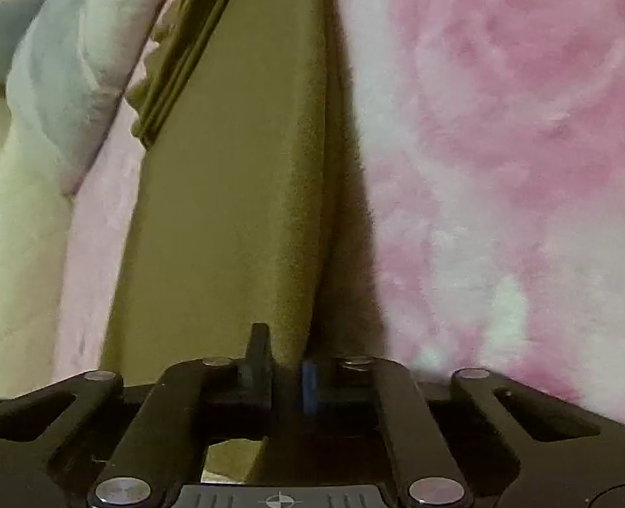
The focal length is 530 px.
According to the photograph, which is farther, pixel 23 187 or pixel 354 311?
pixel 23 187

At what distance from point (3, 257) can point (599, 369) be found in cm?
145.0

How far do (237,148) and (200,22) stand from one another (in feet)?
0.655

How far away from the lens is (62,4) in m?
1.018

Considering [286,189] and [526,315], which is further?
[286,189]

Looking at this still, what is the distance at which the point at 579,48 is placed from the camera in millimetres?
94

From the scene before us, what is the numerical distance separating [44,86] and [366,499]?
1230 millimetres

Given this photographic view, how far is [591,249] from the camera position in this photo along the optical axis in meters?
0.088

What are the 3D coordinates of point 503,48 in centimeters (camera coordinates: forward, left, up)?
(11.4, -4.6, 4.8)

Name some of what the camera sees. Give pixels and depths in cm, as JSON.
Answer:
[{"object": "pink rose-patterned blanket", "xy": [603, 37], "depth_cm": 8.9}]

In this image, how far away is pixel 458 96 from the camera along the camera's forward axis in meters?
0.127

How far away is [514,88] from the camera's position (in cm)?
11.0

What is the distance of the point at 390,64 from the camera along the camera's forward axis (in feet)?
0.518

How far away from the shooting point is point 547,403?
8.4 centimetres

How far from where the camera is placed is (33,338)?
4.013 feet

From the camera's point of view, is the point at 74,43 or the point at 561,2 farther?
the point at 74,43

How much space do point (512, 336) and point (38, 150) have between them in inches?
52.98

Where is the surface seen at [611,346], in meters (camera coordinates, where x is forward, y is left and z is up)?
(0.081, -0.051, -0.017)
